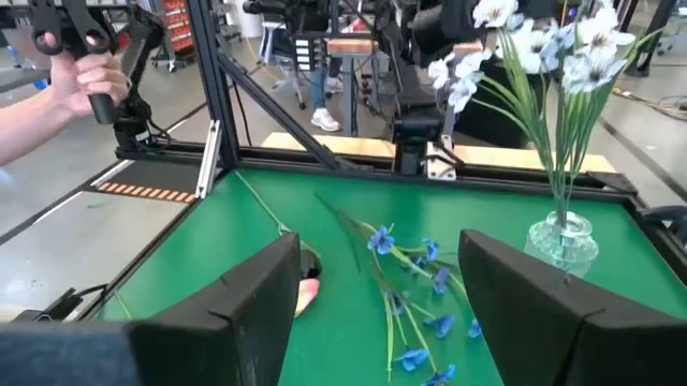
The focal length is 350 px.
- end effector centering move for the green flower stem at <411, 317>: Right 2.8 in, down 8.8 in
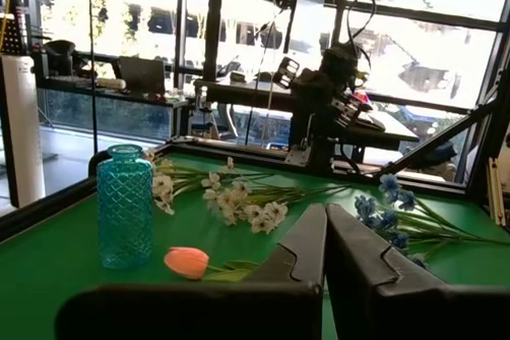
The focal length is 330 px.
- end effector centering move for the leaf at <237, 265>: Left 3.2 in, down 7.9 in
